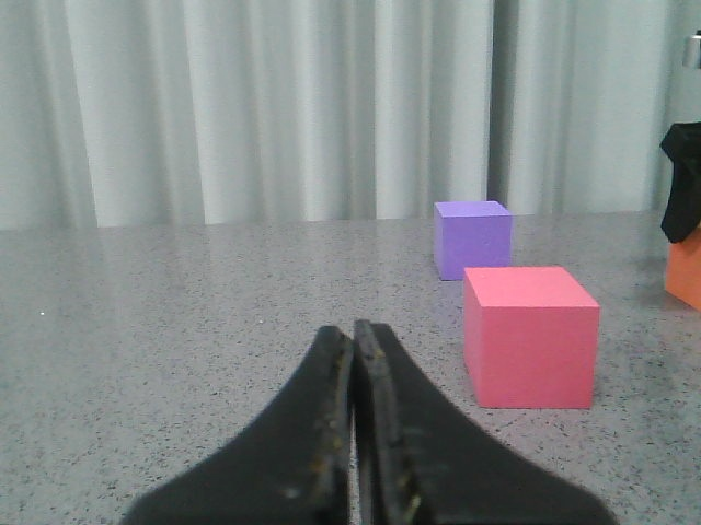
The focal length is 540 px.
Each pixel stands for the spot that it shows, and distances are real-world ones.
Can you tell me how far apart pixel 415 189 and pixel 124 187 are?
0.39 m

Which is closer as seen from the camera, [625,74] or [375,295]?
[375,295]

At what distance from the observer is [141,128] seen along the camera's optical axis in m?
0.71

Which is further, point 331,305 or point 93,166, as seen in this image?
point 93,166

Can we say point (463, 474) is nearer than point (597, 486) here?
Yes

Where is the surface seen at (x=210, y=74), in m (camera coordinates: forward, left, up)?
(0.674, 0.175, 0.204)

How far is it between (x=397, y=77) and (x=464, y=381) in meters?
0.45

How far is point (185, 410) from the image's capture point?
11.98 inches

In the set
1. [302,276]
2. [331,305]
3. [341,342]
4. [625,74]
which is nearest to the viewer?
[341,342]

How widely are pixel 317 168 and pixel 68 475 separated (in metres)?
0.50

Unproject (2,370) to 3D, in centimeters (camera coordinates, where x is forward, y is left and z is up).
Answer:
(35.9, 23.1, -8.8)

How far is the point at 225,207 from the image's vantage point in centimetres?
72.3

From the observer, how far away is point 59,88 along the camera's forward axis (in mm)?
694

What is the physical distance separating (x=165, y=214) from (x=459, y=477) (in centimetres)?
74.5

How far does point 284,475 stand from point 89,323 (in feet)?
1.37

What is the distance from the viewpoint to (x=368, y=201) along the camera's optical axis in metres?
0.74

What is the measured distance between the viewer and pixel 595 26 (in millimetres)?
673

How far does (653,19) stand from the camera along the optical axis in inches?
25.37

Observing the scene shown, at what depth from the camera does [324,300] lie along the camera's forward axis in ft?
1.49

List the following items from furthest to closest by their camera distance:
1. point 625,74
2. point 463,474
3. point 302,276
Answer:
point 625,74
point 302,276
point 463,474

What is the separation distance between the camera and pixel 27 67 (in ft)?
2.25

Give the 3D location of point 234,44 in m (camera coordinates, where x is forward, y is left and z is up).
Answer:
(0.679, 0.147, 0.244)

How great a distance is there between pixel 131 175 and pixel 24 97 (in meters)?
0.16
